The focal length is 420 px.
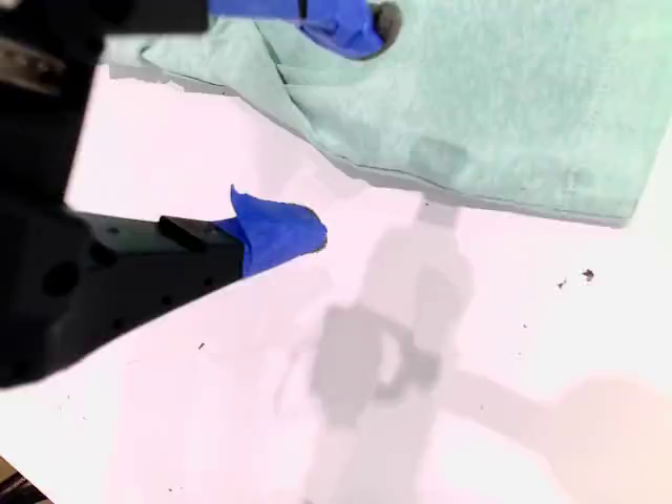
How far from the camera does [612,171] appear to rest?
0.320 ft

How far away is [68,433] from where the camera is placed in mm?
280

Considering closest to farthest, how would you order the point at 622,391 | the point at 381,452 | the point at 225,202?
the point at 622,391 < the point at 381,452 < the point at 225,202

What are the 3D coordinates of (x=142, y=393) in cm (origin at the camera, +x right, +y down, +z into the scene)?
(-11.2, 7.7, 23.3)

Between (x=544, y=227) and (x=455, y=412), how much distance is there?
0.200ft

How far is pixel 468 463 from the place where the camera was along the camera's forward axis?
4.80 inches

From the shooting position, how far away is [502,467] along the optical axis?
116mm

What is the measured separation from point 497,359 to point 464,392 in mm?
15

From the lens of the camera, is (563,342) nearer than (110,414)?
Yes

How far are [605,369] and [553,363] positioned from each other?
0.038ft

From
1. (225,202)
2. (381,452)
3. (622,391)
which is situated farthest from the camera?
(225,202)

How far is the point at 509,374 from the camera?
0.117 meters

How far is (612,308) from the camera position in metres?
0.102

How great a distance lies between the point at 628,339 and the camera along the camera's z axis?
99 mm

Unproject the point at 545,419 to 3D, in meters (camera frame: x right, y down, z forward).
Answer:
(0.055, 0.043, 0.110)

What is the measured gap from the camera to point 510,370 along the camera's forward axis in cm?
11.6

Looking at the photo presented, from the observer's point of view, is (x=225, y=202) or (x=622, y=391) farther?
(x=225, y=202)

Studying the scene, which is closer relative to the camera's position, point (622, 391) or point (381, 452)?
point (622, 391)

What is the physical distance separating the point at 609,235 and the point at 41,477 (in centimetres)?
38.5

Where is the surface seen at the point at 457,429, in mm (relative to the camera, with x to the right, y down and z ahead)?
(36, 52, 125)

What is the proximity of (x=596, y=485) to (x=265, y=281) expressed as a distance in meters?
0.134

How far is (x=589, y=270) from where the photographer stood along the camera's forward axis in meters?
0.105
